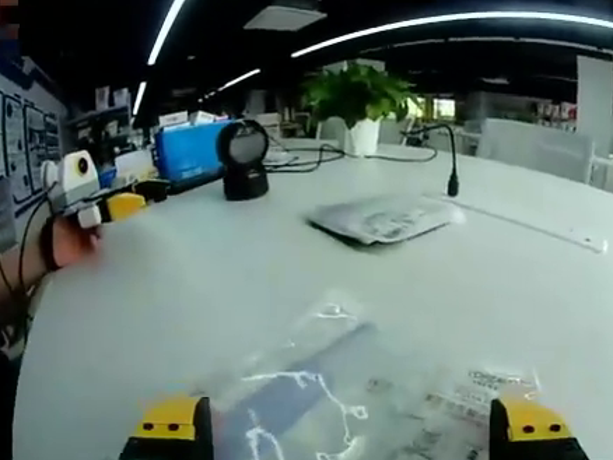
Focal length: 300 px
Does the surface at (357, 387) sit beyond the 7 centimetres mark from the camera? Yes
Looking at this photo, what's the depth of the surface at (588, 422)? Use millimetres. 73 millimetres
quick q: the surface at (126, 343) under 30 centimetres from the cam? Yes
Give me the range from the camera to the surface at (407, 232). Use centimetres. 28.8 centimetres
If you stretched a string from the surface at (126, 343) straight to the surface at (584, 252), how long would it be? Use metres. 0.466 metres
